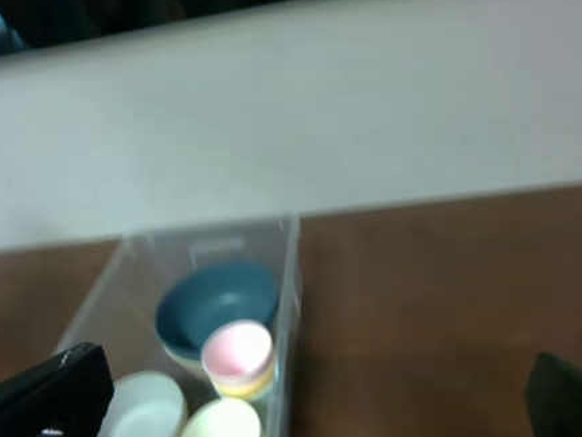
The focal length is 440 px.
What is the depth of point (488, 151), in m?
0.787
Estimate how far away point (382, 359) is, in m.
0.579
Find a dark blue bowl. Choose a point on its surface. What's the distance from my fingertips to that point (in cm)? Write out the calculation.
Where the fingertips would meet: pixel (311, 384), depth ≈ 9.5 cm
Dark blue bowl: pixel (227, 292), depth ≈ 64.9 cm
Forward = object depth - fingertip depth = 64.9 - 9.5 = 55.4 cm
Right of the fingertips ≈ -12.5 cm
Down from the fingertips ≈ 6.7 cm
Distance = √(forward² + right² + down²) = √(55.4² + (-12.5)² + 6.7²) = 57.2 cm
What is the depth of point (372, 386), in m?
0.548
